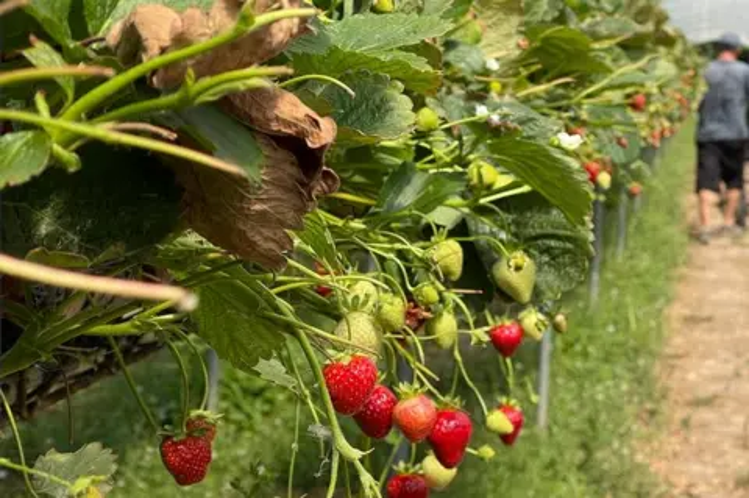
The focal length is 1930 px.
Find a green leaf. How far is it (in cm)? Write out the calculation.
Location: (372, 47)
Opposite edges: (289, 49), (450, 27)
Span in the image = sqrt((450 - 289)**2 + (49 - 27)**2) = 162 px
Real span ~ 8.9 cm
Distance from the camera = focal length * real span / span in the image = 1930 * 8.9 / 162 = 106.0 cm
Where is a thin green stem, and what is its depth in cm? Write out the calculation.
Location: (181, 56)
Opposite edges: (63, 116), (315, 10)
Span in the image = sqrt((315 - 63)**2 + (116 - 10)**2) = 273 px
Real span ~ 11.4 cm
Distance from the camera = focal length * real span / span in the image = 1930 * 11.4 / 273 = 80.6 cm
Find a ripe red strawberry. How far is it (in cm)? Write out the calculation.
Location: (350, 383)
Opposite edges: (337, 411), (362, 355)
Span in the image = sqrt((362 - 337)**2 + (411 - 355)**2) = 61 px
Real span ~ 3.7 cm
Distance from the camera = focal length * real span / span in the image = 1930 * 3.7 / 61 = 117.1 cm
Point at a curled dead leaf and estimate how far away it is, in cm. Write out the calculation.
Location: (253, 203)
Opposite edges: (184, 216), (336, 188)
Span in the image = sqrt((336 - 184)**2 + (216 - 188)**2) = 155 px
Real span ~ 7.3 cm
Distance from the camera = focal length * real span / span in the image = 1930 * 7.3 / 155 = 90.9 cm
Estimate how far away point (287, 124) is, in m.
0.878
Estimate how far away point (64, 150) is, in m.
0.803
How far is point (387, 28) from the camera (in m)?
1.065
